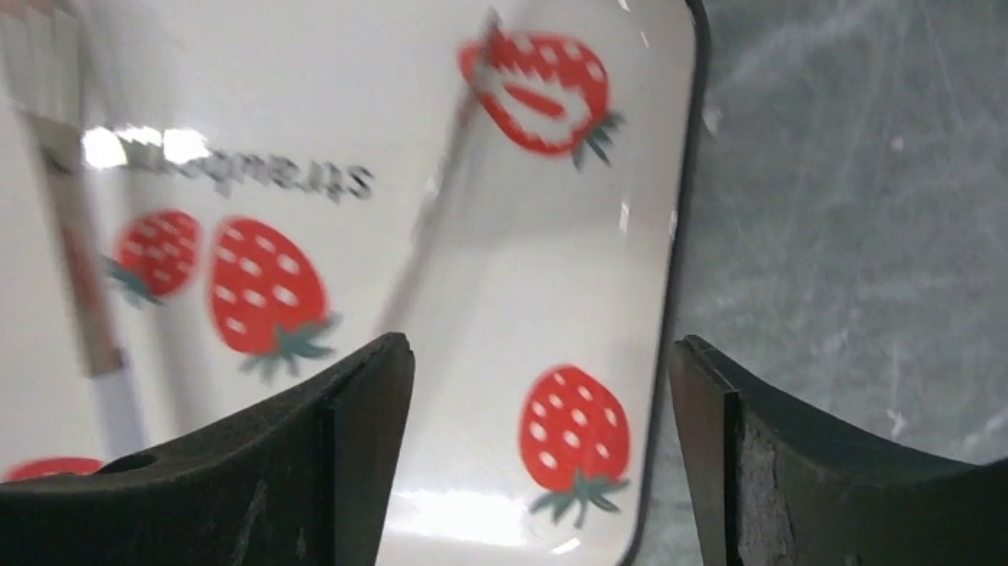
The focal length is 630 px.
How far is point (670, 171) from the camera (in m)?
0.247
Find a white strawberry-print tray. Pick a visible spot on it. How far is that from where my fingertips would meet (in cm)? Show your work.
Where the fingertips would meet: at (539, 350), depth ≈ 14.9 cm
White strawberry-print tray: at (286, 48), depth ≈ 24.1 cm
Forward = object depth - fingertip depth = 24.1 - 14.9 = 9.2 cm
Right of the fingertips ≈ -10.2 cm
Down from the fingertips ≈ -10.5 cm
Distance = √(forward² + right² + down²) = √(9.2² + (-10.2)² + (-10.5)²) = 17.3 cm
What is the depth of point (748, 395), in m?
0.100
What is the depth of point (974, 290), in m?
0.255
